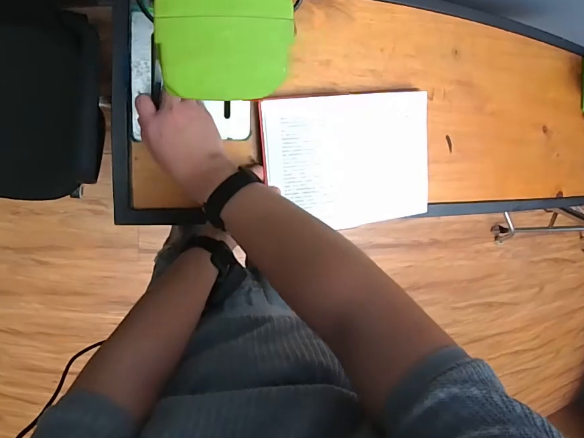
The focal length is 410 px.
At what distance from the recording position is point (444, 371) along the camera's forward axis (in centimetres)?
26.5

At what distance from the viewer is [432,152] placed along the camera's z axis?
0.723 metres

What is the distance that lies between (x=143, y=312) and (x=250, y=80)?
29.2cm

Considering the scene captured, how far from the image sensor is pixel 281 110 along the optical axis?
1.955ft

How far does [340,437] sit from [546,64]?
34.67 inches

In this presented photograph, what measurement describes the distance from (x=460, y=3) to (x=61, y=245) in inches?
58.91

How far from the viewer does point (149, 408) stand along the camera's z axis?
0.331 m

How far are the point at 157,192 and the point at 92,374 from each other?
1.070ft

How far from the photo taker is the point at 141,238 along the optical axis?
4.825 feet

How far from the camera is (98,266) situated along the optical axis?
57.58 inches

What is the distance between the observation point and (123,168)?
0.575 metres

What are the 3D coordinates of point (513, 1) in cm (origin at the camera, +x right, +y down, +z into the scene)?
(48.8, -42.6, 68.0)

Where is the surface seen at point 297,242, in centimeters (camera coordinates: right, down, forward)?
(0.5, 2.1, 37.2)

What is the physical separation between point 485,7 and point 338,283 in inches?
25.87

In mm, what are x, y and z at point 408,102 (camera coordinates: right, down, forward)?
(200, -189, 651)

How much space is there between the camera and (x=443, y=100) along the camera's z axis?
70.1 centimetres

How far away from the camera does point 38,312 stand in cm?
146.7
